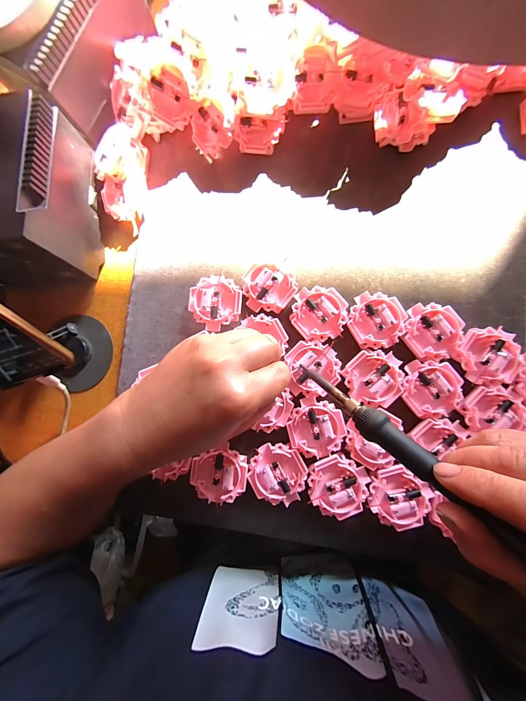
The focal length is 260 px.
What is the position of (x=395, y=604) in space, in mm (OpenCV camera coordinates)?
(121, 232, 236)

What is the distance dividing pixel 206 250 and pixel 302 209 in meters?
0.11

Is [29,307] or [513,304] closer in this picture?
[513,304]

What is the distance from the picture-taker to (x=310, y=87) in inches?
9.91

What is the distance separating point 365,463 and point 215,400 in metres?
0.16

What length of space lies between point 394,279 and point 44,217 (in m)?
0.32

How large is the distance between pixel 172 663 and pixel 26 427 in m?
0.26

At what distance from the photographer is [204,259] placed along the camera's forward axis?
27.7cm

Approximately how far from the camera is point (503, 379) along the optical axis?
235 millimetres

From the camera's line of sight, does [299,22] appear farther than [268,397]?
Yes

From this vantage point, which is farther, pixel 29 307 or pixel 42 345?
pixel 29 307

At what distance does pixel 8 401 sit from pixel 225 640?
0.31 metres

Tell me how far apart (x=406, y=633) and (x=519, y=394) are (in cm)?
22.5

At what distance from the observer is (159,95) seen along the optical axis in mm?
254

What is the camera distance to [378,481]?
234 mm

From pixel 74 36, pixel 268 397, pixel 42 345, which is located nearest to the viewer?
pixel 268 397

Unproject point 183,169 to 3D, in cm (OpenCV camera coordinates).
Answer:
(-8.8, -20.1, 28.7)

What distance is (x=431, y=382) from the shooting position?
238 millimetres

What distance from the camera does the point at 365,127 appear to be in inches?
10.84

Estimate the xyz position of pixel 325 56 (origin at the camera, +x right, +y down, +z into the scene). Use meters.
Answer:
(0.059, -0.276, 0.243)

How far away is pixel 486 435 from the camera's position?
6.10 inches

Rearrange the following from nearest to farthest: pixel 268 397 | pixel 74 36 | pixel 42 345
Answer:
pixel 268 397
pixel 42 345
pixel 74 36

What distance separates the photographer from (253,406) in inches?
6.45
